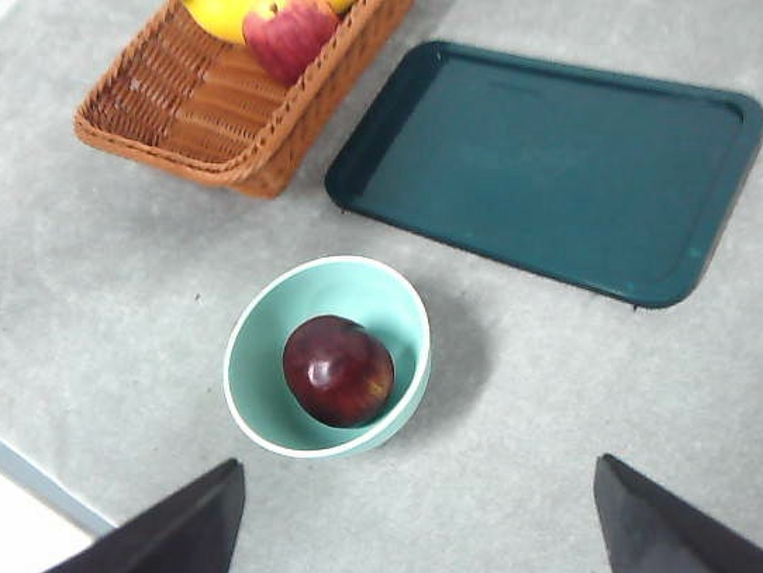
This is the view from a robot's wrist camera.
If someone looks at this photo as it is, which side, left or right, should they search for the bowl at pixel x=261, y=328?

left

Suppose the bowl at pixel x=261, y=328 moved straight down the image without any sideways drift. Would it end up in the left half of the frame?

yes

